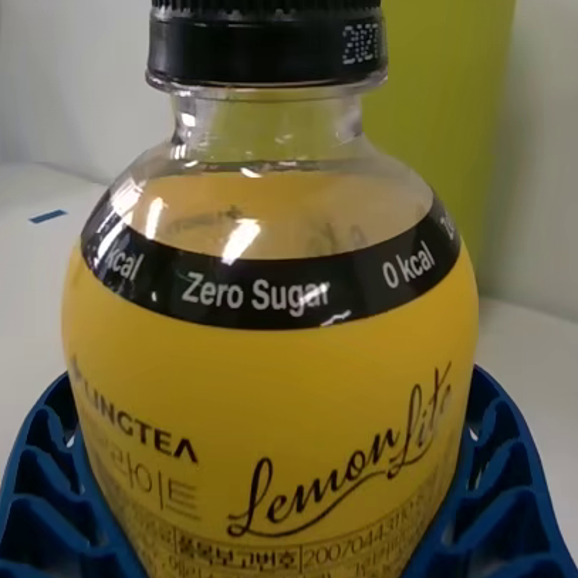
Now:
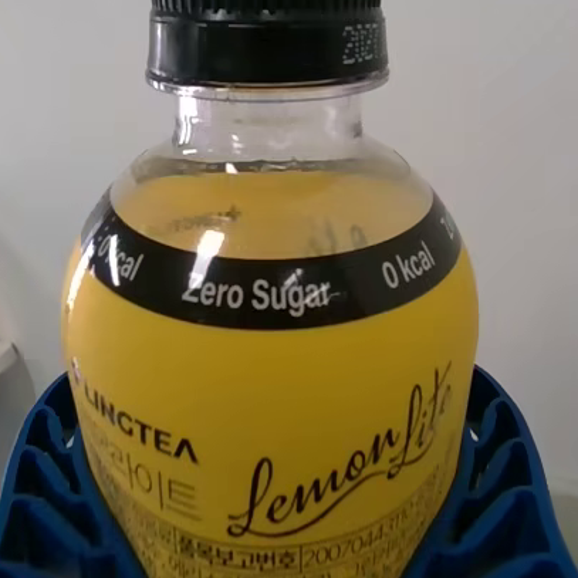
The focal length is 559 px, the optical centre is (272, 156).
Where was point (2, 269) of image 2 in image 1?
out of view
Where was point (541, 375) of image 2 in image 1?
out of view
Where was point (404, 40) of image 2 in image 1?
out of view
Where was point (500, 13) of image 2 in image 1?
out of view
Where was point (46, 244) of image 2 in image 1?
out of view
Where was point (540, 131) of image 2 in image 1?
out of view
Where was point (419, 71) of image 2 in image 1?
out of view
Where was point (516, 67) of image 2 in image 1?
out of view
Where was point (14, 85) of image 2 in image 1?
out of view
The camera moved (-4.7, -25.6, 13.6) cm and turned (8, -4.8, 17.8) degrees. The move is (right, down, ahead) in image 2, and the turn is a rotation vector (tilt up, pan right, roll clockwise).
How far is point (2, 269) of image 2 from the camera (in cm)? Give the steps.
Match in image 1: out of view, so can't triangulate
Depth ≈ 62.9 cm
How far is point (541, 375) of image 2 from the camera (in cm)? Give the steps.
Match in image 1: out of view, so can't triangulate
Depth ≈ 24.1 cm
